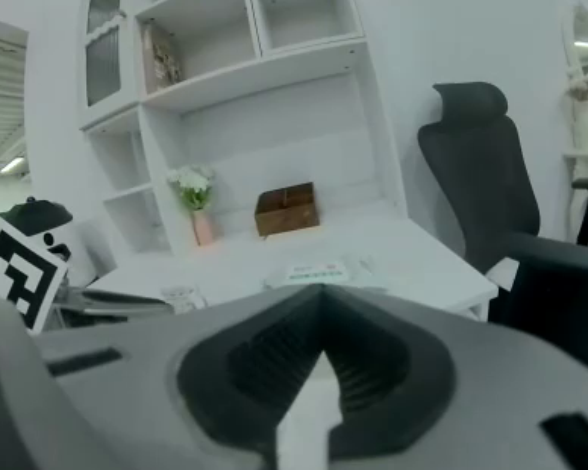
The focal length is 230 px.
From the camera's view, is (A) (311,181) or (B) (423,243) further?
(A) (311,181)

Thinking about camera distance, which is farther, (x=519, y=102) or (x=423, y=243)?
(x=519, y=102)

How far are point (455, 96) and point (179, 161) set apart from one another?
980 millimetres

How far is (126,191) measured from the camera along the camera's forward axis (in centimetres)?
64.3

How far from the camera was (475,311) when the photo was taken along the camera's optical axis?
28.4 centimetres

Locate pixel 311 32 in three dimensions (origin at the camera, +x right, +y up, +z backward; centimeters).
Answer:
(3.6, 70.1, -60.3)

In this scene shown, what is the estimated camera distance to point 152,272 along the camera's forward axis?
663 mm

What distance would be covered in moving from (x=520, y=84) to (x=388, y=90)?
0.65 m

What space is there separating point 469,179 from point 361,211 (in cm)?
37.7

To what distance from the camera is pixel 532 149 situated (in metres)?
0.63

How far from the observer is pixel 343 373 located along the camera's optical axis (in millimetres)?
105

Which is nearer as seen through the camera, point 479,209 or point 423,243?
point 423,243

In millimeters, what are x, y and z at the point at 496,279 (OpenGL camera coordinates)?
(656, -191, -606)

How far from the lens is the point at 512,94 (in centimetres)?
56.4

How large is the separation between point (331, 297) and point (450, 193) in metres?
0.67

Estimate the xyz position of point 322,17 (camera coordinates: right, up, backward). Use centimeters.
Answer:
(7.1, 75.9, -57.4)

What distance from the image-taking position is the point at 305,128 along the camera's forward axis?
73.5 centimetres

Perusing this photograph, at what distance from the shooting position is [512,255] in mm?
340

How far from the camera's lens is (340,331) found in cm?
10.2

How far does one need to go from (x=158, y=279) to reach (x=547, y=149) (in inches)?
62.96

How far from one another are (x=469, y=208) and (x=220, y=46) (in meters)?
1.04
